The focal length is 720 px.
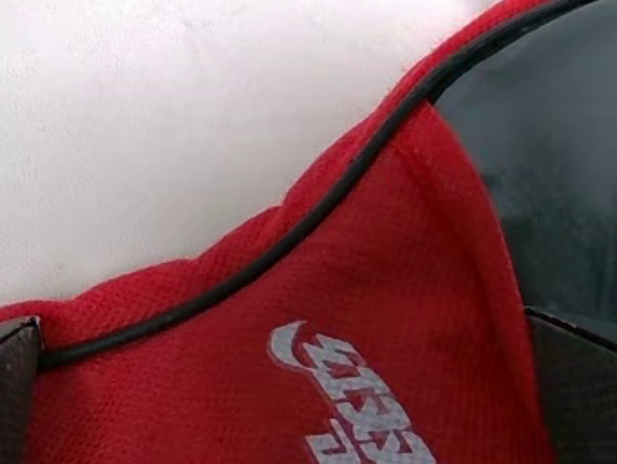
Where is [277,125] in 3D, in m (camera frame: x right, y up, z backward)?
(-0.006, 0.021, -0.144)

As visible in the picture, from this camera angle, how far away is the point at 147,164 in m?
0.134

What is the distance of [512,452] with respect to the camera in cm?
9.9

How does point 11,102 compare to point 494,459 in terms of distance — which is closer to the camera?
point 494,459

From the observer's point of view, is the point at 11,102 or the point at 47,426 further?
the point at 11,102

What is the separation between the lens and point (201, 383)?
10.0cm

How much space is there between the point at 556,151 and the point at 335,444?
6.7 centimetres

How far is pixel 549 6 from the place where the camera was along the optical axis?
14.1 centimetres

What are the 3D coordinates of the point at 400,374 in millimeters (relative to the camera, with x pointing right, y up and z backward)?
(13, -21, -105)

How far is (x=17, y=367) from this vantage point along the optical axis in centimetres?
8.7

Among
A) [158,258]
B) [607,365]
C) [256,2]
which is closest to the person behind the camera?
[607,365]

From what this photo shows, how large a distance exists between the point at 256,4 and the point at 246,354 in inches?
3.54

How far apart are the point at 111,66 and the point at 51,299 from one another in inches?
2.22

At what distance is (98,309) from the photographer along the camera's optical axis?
11.3 cm

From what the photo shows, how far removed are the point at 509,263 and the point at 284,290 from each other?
0.110ft

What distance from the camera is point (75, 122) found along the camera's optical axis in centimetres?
13.6

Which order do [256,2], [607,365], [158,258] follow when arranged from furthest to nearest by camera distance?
[256,2] > [158,258] > [607,365]

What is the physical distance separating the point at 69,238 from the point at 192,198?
24 millimetres

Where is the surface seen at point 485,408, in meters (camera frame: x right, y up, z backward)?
(0.024, -0.025, -0.102)

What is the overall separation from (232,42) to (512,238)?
7.2 cm

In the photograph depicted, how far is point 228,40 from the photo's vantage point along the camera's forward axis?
15.5 cm

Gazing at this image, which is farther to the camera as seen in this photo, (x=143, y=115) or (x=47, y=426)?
(x=143, y=115)

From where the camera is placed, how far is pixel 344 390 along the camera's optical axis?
102 millimetres
